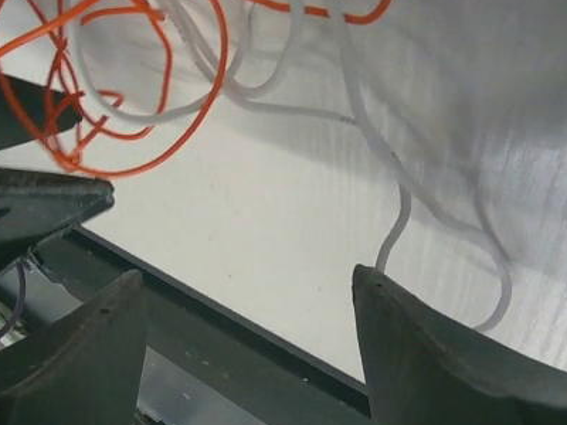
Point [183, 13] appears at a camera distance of 0.161 m.
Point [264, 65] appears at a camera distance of 0.157 m.
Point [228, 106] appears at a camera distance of 0.181 m.
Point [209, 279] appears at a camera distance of 0.303 m.
